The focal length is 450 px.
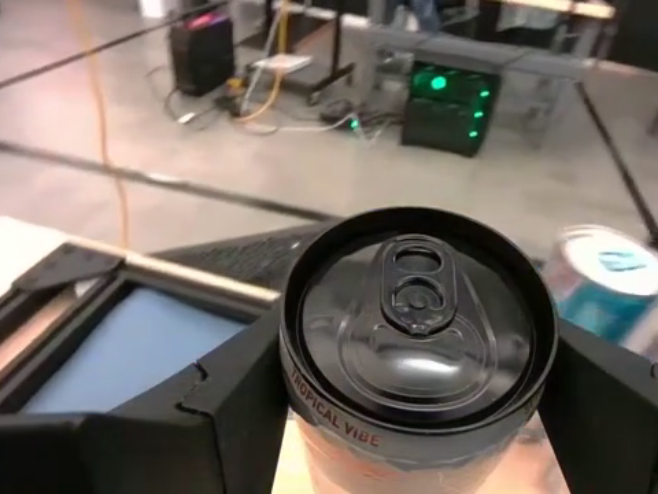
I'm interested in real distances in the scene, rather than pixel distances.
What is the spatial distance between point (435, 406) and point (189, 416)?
4.4 centimetres

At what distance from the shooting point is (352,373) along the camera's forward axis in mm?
85

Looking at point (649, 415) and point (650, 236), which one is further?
point (650, 236)

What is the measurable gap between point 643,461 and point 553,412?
25mm

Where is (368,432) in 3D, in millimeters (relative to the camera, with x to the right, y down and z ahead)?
(7, 34, 79)

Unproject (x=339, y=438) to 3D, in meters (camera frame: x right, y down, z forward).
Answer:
(0.002, 0.037, 0.085)

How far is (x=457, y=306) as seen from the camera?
9.2cm

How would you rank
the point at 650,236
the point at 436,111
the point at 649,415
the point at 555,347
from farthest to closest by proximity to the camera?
the point at 436,111, the point at 650,236, the point at 555,347, the point at 649,415

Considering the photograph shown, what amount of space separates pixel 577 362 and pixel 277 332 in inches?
2.25

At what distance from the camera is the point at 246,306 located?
1.247 feet

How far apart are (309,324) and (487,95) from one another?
2.312 metres

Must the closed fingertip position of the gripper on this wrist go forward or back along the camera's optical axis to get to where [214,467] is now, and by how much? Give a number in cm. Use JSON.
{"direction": "back", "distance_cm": 4.6}

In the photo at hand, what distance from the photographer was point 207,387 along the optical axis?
6.8 cm

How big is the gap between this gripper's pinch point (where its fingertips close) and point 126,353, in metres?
0.301

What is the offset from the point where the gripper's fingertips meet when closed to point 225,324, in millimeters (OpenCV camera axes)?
(-105, 44, 268)

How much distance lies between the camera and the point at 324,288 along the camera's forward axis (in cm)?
9.9

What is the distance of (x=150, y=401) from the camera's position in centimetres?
6.5

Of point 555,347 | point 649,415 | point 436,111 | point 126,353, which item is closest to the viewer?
point 649,415

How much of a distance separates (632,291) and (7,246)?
48.7 cm

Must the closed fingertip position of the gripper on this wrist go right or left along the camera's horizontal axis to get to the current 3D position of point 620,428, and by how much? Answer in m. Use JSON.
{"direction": "right", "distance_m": 0.026}

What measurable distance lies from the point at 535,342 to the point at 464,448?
0.085 feet

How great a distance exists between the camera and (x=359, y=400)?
8.2 centimetres

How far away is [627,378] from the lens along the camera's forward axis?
0.213ft

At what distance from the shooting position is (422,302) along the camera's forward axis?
0.091 meters

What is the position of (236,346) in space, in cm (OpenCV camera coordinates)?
(-1.7, 1.9, 8.5)

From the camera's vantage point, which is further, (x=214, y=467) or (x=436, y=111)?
(x=436, y=111)

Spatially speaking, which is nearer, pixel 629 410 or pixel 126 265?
pixel 629 410
